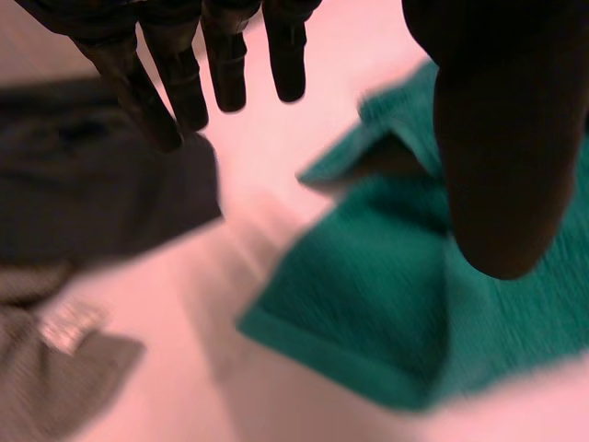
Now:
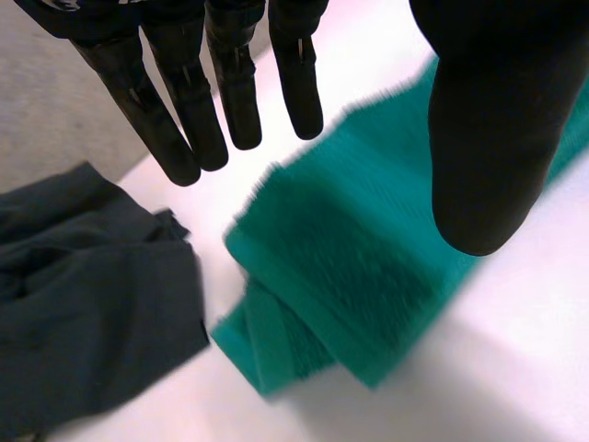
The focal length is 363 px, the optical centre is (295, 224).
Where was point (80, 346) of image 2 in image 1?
[115, 201]
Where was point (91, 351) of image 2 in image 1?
[124, 207]
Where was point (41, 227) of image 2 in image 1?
[77, 111]
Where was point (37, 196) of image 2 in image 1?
[75, 83]
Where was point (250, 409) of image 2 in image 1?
[252, 257]
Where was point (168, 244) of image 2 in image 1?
[194, 140]
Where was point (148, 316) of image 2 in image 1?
[172, 190]
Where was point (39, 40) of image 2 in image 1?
out of view
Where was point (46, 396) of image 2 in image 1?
[84, 234]
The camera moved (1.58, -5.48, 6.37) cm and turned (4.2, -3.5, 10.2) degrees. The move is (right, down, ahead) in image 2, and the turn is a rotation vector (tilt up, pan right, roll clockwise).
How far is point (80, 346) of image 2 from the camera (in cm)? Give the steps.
Same point in image 1: (115, 201)
Lens distortion: small
With the camera's turn undone = (115, 201) rotated by (-4.2, 3.5, -10.2) degrees = (143, 257)
Parallax in y = 257 - 346 = -89 px
Pixels from centre = 257 - 224 = 33 px
Depth = (focal length * move down - pixels from centre * move ahead) / parallax = (363 * (-5.48) - 33 * 6.37) / (-89) = (-1989.24 - 210.21) / (-89) = -2199.45 / (-89) = 24.7 cm
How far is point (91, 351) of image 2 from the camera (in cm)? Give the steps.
Same point in image 1: (124, 207)
Lens distortion: small
With the camera's turn undone = (124, 207) rotated by (-4.2, 3.5, -10.2) degrees = (152, 261)
Parallax in y = 261 - 351 = -90 px
Pixels from centre = 261 - 224 = 37 px
Depth = (focal length * move down - pixels from centre * move ahead) / parallax = (363 * (-5.48) - 37 * 6.37) / (-90) = (-1989.24 - 235.69) / (-90) = -2224.93 / (-90) = 24.7 cm
